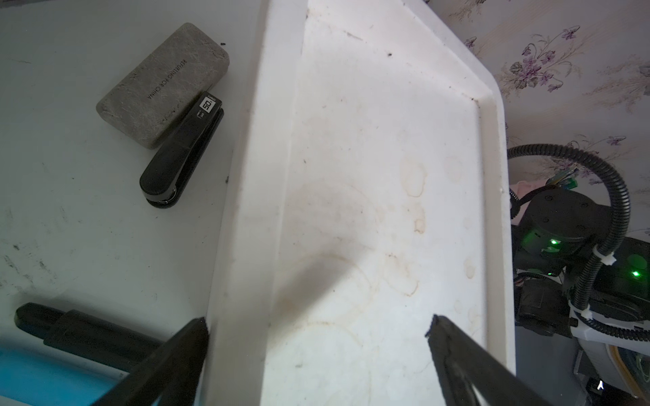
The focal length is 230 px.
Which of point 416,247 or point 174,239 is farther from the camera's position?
point 174,239

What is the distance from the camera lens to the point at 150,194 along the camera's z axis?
0.801 ft

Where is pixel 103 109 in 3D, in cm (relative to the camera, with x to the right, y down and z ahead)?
(-24.5, -9.6, 25.6)

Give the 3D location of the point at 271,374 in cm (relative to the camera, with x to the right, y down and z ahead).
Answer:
(-2.2, 7.1, 10.0)

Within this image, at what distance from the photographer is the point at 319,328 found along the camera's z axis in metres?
0.11

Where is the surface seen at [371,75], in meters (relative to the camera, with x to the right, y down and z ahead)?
(0.030, -0.070, 0.136)

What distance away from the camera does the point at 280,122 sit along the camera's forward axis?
92mm

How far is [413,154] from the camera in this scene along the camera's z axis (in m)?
0.15

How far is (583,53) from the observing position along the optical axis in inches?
18.34

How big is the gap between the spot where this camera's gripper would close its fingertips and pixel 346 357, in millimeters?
37

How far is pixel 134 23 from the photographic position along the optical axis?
1.005 feet

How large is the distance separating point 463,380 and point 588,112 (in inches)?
28.54

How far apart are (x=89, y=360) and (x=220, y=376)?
30.9cm

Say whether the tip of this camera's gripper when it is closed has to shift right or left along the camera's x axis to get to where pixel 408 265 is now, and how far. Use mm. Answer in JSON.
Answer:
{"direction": "right", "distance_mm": 54}

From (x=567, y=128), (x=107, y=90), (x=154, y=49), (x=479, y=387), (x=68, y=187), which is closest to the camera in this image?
(x=479, y=387)

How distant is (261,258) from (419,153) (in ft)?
0.39

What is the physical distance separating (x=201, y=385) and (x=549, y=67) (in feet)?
2.56

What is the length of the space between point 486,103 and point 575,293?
257 millimetres

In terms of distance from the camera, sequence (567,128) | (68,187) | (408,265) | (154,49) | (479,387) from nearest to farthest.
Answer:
(479,387), (408,265), (68,187), (154,49), (567,128)

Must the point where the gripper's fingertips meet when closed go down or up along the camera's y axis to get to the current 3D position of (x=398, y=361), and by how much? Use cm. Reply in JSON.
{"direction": "down", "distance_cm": 3.8}

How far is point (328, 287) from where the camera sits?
116 mm

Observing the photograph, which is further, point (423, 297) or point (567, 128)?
point (567, 128)

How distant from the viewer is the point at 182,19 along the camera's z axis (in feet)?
1.09

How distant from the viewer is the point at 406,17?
12.9 cm

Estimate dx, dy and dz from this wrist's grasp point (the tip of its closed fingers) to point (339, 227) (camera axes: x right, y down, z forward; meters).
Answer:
(0.009, -0.037, 0.025)

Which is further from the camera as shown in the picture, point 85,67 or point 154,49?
point 154,49

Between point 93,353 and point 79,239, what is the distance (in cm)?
11.7
